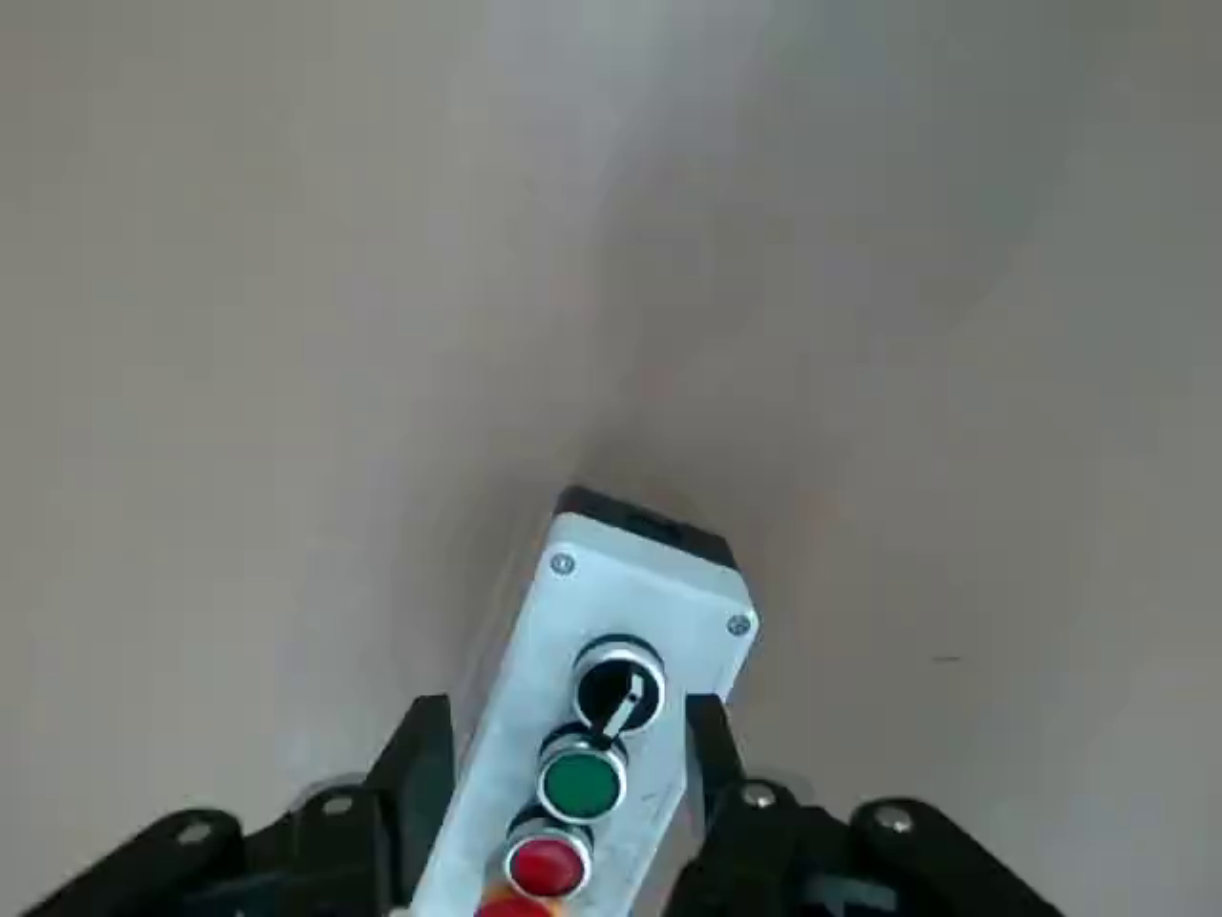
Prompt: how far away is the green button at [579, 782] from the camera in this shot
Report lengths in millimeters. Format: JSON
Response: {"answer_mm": 211}

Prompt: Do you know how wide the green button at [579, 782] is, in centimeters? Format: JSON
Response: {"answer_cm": 2.2}

